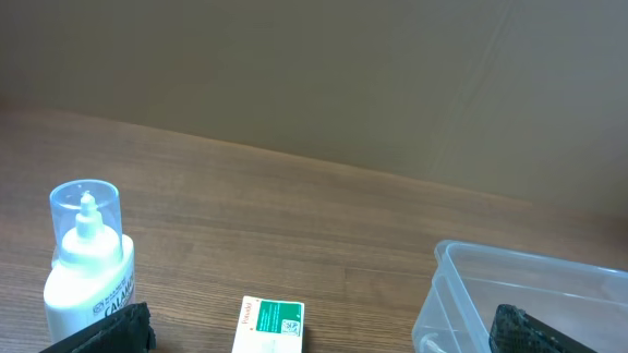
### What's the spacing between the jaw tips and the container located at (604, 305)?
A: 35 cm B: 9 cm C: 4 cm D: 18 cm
A: 35 cm

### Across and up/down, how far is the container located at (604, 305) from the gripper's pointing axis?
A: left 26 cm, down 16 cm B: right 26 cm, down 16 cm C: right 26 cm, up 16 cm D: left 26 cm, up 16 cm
B: right 26 cm, down 16 cm

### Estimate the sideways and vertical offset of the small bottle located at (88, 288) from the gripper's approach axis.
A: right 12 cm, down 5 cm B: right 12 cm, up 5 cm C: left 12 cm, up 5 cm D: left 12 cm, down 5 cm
D: left 12 cm, down 5 cm

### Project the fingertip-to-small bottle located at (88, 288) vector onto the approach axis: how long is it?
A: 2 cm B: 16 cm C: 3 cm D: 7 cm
D: 7 cm

